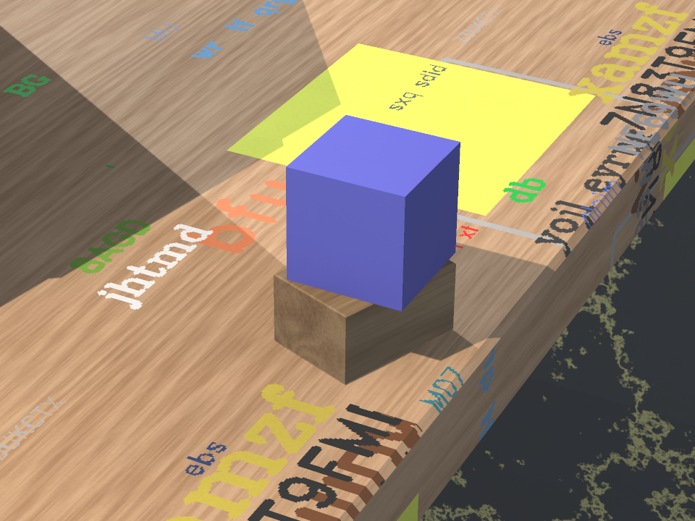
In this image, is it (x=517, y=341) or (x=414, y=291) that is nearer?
(x=414, y=291)

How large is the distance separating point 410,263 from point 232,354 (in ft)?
0.180

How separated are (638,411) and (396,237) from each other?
1.857 ft

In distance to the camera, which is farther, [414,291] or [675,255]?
[675,255]

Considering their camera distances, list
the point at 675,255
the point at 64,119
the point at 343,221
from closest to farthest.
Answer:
the point at 343,221, the point at 64,119, the point at 675,255

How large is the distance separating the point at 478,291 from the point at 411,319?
36mm

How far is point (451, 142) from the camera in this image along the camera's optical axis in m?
0.468

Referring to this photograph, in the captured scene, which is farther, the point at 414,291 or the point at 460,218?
the point at 460,218

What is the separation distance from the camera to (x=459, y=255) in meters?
0.523

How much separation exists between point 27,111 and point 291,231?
0.535 feet

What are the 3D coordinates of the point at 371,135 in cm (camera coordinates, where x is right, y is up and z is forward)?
(0.6, 3.1, 47.0)

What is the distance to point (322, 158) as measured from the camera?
1.508 feet

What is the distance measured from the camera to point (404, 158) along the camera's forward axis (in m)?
0.460

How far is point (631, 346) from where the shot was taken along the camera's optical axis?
3.198 ft

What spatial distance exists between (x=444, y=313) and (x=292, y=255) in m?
0.045

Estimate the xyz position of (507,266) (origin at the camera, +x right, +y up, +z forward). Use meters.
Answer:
(0.044, -0.002, 0.518)

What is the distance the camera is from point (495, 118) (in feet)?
1.953

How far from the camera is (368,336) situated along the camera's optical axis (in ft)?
1.531

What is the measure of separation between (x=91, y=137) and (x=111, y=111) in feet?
0.061

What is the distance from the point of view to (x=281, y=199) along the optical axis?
21.62 inches

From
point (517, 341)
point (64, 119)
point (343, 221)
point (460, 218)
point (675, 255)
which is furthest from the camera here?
point (675, 255)

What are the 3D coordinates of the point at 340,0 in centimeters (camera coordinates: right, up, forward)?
(-0.2, 9.3, 67.5)

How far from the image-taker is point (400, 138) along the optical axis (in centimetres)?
46.9
